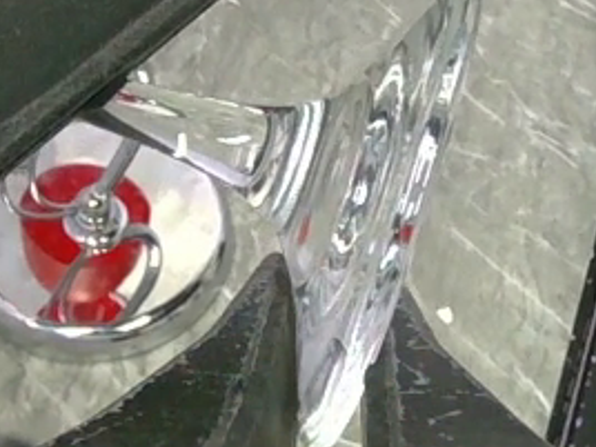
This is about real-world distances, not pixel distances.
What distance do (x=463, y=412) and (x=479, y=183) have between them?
522mm

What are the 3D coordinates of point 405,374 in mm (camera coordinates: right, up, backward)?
(11, -16, -100)

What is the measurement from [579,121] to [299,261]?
544 millimetres

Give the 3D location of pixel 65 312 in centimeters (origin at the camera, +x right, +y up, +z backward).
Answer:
(-11.8, -4.5, -50.9)

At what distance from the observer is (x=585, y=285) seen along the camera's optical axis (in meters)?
0.568

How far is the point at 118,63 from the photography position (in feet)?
0.414

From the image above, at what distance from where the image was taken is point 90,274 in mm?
519

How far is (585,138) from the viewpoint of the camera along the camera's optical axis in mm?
629

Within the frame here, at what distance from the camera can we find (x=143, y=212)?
0.541 m

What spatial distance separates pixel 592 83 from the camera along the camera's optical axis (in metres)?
0.656

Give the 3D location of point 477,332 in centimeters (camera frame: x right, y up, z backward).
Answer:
(10.3, -6.1, -54.4)

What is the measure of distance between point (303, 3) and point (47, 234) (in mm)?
249

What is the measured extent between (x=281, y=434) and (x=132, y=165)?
0.462 metres

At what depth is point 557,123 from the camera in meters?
0.632

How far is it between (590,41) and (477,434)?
643 millimetres

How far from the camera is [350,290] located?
0.123 metres

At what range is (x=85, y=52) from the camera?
0.124 metres
